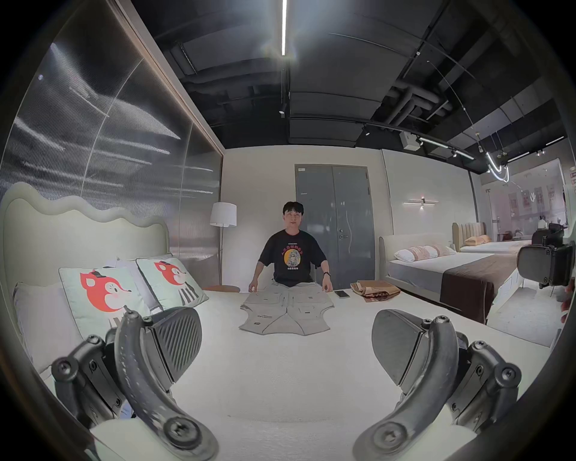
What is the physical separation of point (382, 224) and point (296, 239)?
7.137 ft

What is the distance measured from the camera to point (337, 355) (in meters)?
0.475

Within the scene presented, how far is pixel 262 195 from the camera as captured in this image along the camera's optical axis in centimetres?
296.7

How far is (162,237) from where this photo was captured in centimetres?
125.9

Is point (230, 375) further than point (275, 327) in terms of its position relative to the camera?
No

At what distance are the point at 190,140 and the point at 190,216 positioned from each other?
103.1 cm

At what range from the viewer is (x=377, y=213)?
298.4 centimetres

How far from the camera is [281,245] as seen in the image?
1.645m

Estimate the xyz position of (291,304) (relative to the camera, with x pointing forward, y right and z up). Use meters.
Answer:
(1.016, 0.019, -0.468)

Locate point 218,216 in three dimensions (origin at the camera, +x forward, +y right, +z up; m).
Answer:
(2.114, -0.912, 0.176)

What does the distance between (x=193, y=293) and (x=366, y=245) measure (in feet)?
9.389

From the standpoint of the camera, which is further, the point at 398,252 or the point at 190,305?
the point at 398,252

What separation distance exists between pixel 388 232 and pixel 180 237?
341.6 centimetres

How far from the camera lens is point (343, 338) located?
1.900ft

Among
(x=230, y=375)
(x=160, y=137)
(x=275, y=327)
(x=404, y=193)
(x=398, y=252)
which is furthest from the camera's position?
(x=404, y=193)

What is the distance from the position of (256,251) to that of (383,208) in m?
2.525

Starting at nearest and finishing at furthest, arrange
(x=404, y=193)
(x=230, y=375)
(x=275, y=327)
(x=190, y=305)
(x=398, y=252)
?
1. (x=230, y=375)
2. (x=275, y=327)
3. (x=190, y=305)
4. (x=398, y=252)
5. (x=404, y=193)

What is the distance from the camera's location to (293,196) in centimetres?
297.2

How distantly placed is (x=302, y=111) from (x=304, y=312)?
2.538 meters

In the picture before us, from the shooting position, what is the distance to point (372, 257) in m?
2.933

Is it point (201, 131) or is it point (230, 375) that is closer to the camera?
point (230, 375)

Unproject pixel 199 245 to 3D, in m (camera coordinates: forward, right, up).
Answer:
(2.127, -1.213, -0.202)

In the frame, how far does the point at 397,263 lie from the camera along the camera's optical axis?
7.857 ft
